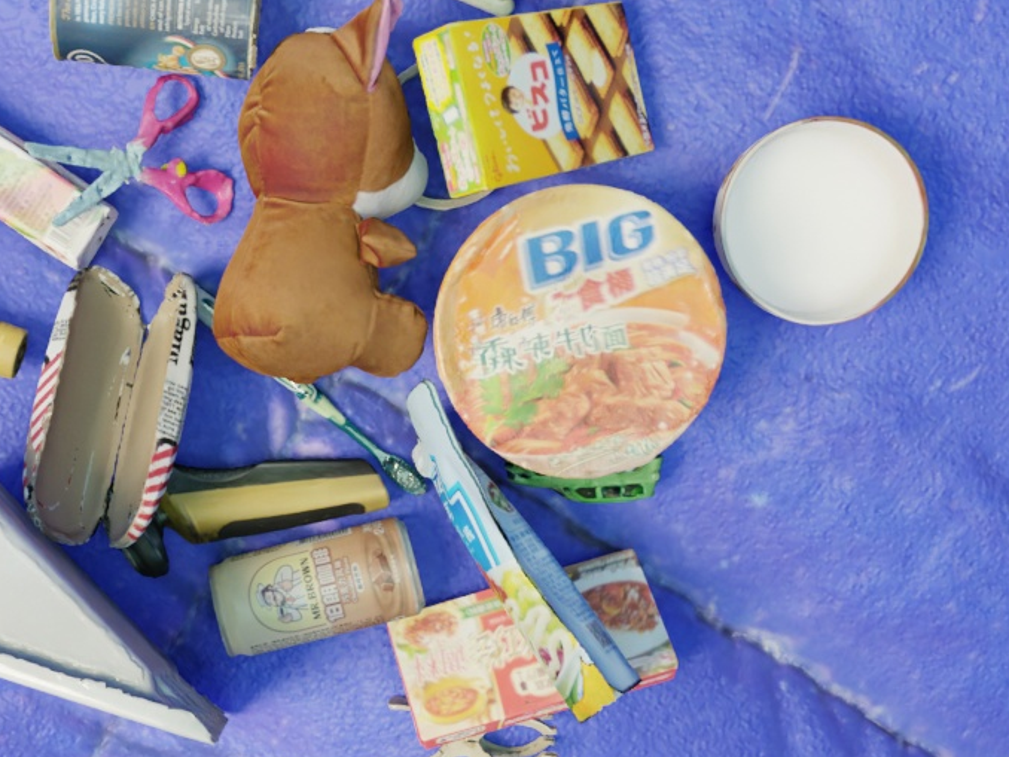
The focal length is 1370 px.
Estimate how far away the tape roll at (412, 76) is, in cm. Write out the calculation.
Edges: (399, 72), (472, 203)
Physical size across the line of sight ≈ 8.7 cm
Size in pixels = √((472 - 399)² + (203 - 72)²) = 150 px
Distance = focal length · physical size / size in pixels = 1370 · 8.7 / 150 = 79.5 cm
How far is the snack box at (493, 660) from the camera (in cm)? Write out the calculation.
Edges: (401, 682), (658, 609)
Physical size across the line of sight ≈ 15.5 cm
Size in pixels = √((658 - 401)² + (682 - 609)²) = 267 px
Distance = focal length · physical size / size in pixels = 1370 · 15.5 / 267 = 79.5 cm
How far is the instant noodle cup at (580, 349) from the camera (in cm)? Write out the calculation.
Edges: (432, 330), (727, 330)
Physical size across the line of sight ≈ 16.1 cm
Size in pixels = 727 - 432 = 295 px
Distance = focal length · physical size / size in pixels = 1370 · 16.1 / 295 = 74.8 cm
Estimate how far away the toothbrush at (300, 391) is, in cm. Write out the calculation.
Edges: (197, 299), (422, 493)
Physical size across the line of sight ≈ 17.3 cm
Size in pixels = √((422 - 197)² + (493 - 299)²) = 297 px
Distance = focal length · physical size / size in pixels = 1370 · 17.3 / 297 = 79.8 cm
